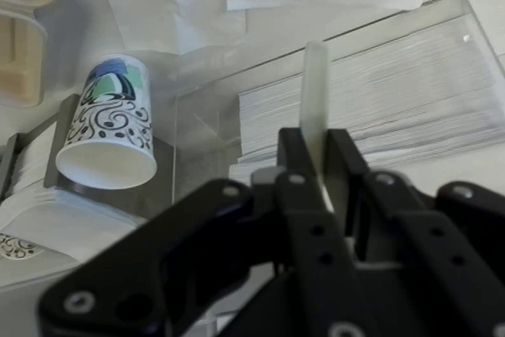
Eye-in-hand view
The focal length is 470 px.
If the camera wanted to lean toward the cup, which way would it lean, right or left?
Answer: left
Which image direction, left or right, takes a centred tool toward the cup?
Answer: left
